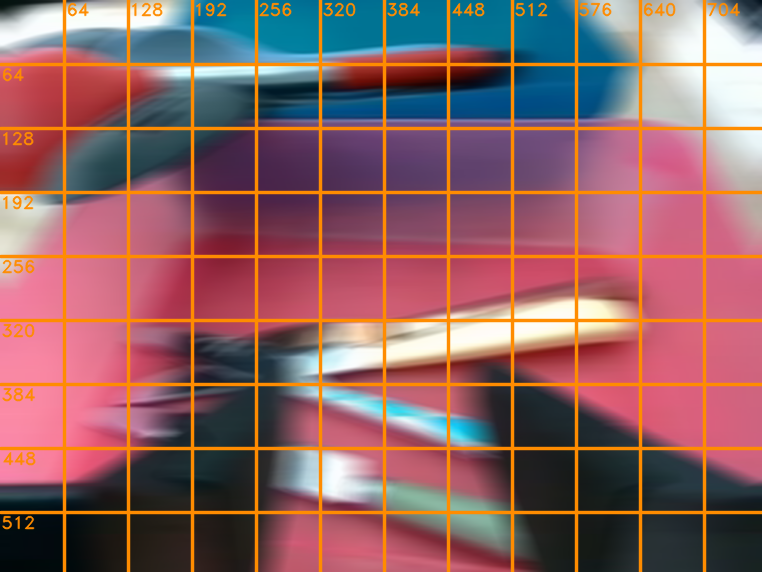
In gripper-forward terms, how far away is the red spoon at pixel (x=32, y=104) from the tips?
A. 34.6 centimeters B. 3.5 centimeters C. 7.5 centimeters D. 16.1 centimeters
D
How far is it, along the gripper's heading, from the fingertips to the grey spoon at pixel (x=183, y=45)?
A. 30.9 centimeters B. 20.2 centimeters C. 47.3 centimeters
B
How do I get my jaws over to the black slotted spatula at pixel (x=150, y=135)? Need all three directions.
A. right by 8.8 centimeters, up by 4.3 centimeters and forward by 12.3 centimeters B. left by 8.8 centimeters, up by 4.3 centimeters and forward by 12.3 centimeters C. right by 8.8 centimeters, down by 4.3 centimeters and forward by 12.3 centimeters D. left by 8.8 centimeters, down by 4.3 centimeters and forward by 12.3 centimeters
B
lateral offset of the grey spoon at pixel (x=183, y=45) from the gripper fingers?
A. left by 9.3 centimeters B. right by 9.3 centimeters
A
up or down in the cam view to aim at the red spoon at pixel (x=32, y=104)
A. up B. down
A
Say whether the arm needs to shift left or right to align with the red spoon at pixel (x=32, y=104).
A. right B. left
B
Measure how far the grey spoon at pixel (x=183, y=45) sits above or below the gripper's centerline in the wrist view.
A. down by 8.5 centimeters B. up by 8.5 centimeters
B
